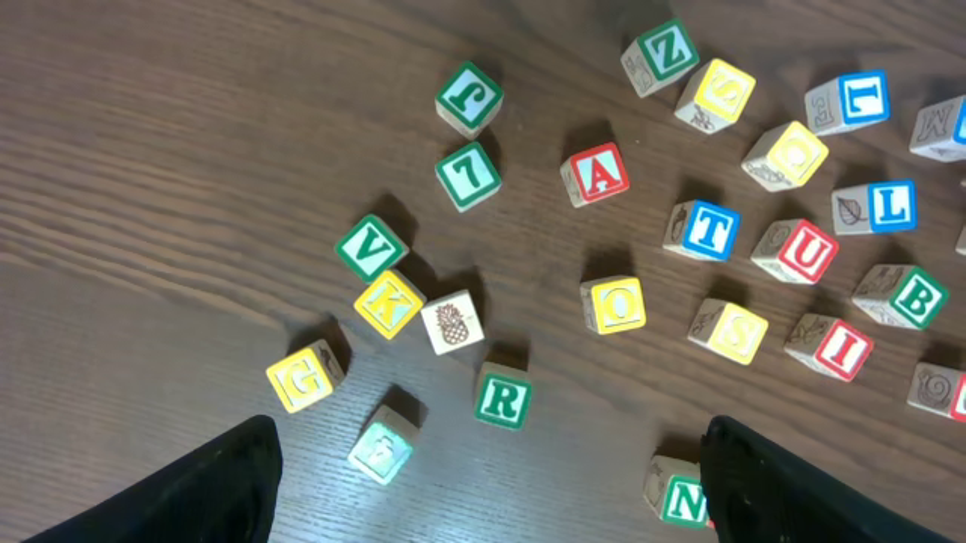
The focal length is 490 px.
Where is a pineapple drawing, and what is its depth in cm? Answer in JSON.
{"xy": [450, 323], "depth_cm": 28.9}
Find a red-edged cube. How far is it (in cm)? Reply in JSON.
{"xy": [592, 171], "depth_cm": 29.1}
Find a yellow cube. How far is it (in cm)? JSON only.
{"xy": [390, 302], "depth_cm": 28.7}
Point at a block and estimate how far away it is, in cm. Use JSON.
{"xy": [719, 88], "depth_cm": 29.3}
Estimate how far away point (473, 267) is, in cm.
31.9
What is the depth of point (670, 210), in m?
0.324
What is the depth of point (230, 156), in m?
0.309
